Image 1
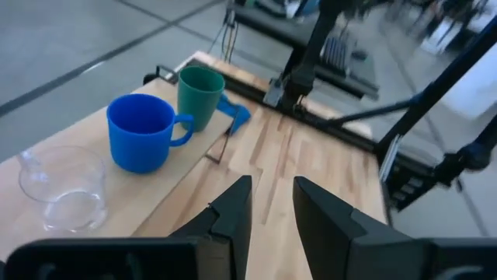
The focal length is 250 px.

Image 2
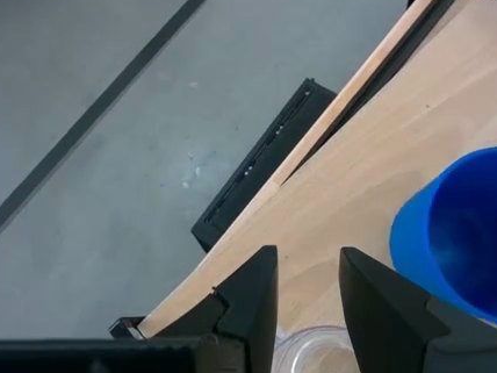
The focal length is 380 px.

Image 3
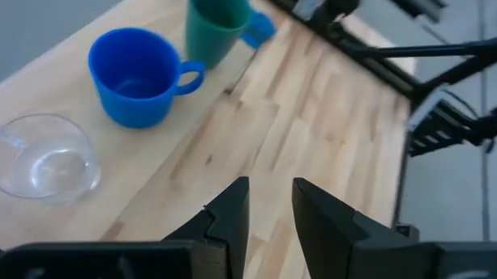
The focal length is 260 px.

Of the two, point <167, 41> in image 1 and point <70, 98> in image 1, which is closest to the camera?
point <70, 98> in image 1
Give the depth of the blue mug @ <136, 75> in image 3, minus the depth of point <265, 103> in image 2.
-0.98 metres
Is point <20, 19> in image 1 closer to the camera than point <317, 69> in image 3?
nope
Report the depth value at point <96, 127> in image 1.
0.44 metres
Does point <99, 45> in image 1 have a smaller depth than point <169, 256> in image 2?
nope
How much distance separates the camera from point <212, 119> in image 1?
0.54 metres
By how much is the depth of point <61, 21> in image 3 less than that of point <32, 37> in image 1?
0.73 metres
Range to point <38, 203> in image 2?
1.39 metres
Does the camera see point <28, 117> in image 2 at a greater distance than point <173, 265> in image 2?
yep
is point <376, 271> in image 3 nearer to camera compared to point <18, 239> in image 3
yep
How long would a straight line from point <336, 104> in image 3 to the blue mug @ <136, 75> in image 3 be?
0.53 metres
